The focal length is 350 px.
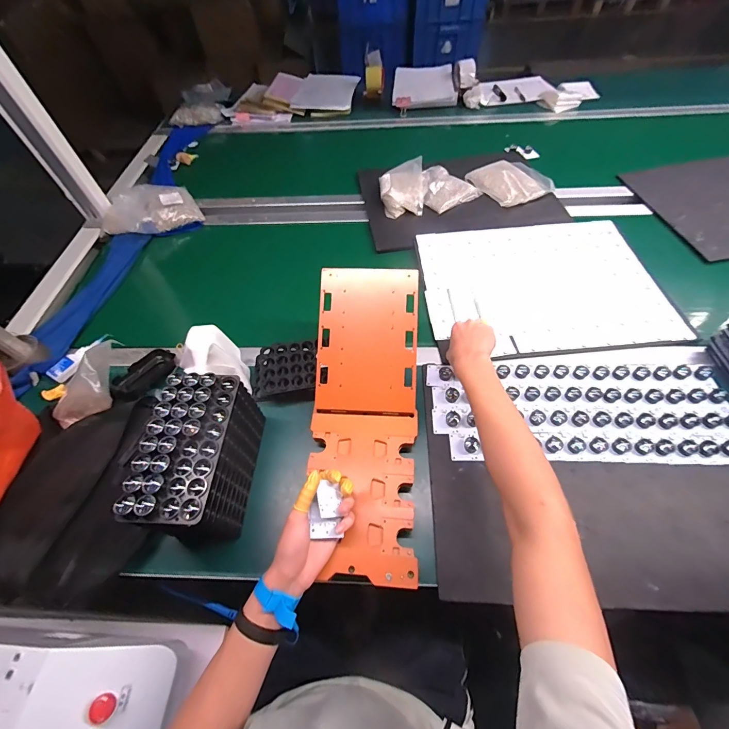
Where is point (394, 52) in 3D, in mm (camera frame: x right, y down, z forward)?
(173, -1821, 2026)

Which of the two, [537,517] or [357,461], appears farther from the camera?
[357,461]

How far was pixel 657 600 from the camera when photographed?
43.3 cm

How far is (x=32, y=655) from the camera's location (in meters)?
0.456

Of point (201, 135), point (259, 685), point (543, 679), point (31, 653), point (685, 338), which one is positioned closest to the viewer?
point (543, 679)

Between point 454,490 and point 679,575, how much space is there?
0.288 m

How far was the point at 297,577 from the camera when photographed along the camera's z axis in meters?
0.417

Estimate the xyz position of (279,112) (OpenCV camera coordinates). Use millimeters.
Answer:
(-300, -886, 1219)

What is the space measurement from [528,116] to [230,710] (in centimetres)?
159.4

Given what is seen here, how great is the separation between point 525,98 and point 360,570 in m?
1.548

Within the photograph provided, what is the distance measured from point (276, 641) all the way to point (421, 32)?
2.686 meters

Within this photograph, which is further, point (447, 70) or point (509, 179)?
point (447, 70)

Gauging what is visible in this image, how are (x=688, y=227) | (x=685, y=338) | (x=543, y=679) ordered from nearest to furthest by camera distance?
(x=543, y=679) → (x=685, y=338) → (x=688, y=227)

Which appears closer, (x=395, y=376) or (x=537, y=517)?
(x=537, y=517)

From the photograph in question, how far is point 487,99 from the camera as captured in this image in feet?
3.862

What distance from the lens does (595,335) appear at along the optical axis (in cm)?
66.6

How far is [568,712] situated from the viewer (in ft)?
0.760

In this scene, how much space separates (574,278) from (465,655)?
744mm

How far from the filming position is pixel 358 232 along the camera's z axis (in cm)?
84.6

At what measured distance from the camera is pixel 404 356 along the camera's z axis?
21.86 inches

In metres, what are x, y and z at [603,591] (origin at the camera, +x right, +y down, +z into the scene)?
(0.303, 0.288, 0.441)

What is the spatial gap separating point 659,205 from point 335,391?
931 mm

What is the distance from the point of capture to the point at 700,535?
474mm
